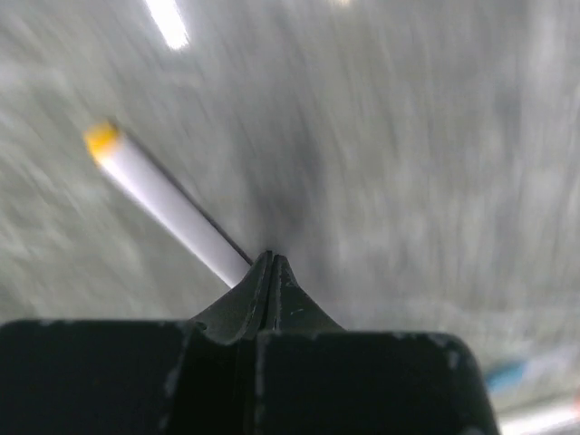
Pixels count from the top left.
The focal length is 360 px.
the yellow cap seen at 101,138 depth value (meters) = 0.12
